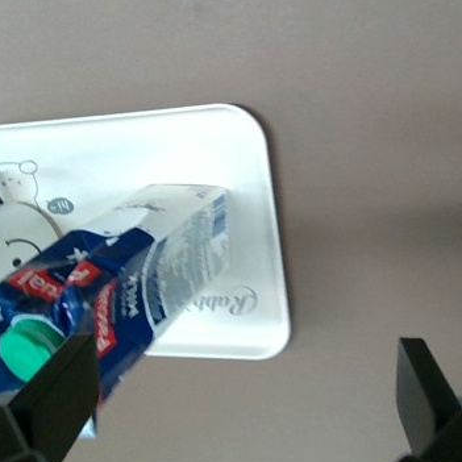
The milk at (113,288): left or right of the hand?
left
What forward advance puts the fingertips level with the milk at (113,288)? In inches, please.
around 4.2 inches
